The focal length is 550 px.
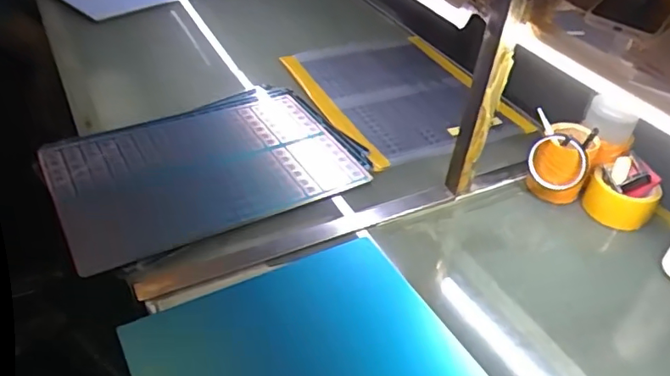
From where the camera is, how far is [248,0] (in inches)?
48.44

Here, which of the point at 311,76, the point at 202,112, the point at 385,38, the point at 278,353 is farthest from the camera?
the point at 385,38

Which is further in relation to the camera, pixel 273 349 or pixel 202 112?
pixel 202 112

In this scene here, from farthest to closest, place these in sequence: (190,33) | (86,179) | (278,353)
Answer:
(190,33)
(86,179)
(278,353)

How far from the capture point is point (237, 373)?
0.648 m

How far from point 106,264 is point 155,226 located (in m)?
0.090

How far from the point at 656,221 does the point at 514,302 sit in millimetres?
278

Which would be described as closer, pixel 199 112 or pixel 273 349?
pixel 273 349

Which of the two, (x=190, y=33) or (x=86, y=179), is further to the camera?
(x=190, y=33)

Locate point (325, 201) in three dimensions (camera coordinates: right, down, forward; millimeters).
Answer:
(-14, 20, 806)

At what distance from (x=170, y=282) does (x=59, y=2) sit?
2.354 ft

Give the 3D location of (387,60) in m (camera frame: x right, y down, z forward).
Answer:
(0.102, -0.249, 1.073)

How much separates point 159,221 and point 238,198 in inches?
4.39

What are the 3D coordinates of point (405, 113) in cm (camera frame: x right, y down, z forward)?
(12.8, -13.4, 99.3)

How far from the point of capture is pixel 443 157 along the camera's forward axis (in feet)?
2.949

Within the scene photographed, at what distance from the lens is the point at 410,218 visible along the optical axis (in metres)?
0.801

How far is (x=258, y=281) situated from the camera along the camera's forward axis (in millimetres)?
686

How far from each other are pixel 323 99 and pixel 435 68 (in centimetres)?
24.1

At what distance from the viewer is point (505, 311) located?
0.708 m

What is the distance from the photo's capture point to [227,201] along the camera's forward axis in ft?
2.537

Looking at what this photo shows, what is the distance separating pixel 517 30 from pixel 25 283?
1.148 m

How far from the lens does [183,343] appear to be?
638 millimetres

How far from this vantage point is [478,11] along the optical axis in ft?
2.345
